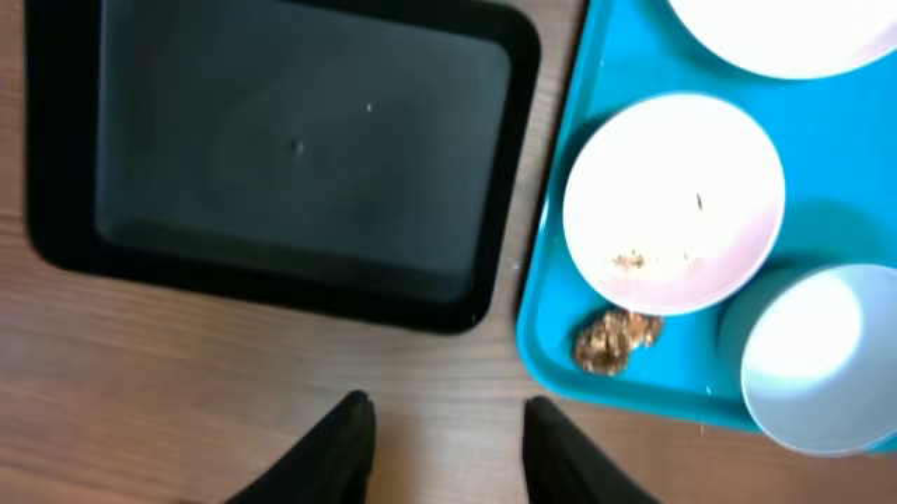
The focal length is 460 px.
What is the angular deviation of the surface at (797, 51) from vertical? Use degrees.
Approximately 68 degrees.
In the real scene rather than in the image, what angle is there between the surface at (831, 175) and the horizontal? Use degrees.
Approximately 0 degrees.
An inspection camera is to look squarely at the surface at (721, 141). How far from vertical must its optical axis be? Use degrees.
Approximately 65 degrees.
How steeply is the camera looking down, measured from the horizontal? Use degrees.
Approximately 78 degrees.
